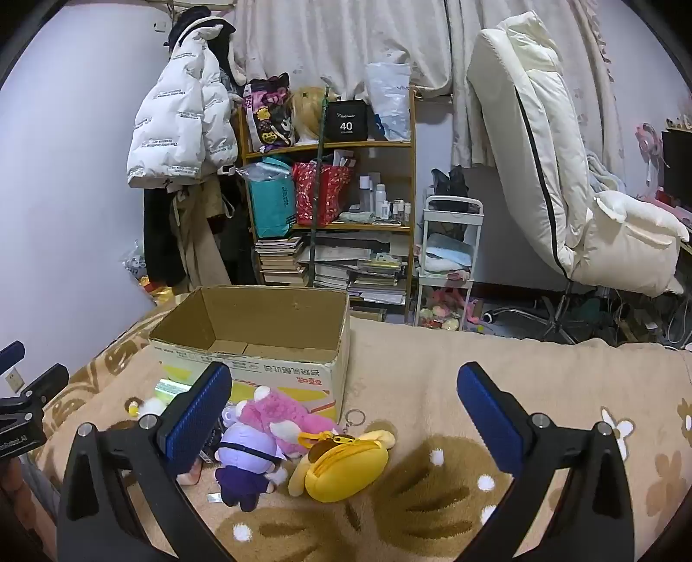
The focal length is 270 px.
the open cardboard box depth (from camera): 25.6 centimetres
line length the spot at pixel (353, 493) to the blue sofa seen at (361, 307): Not visible
blanket position in the image: (433, 389)
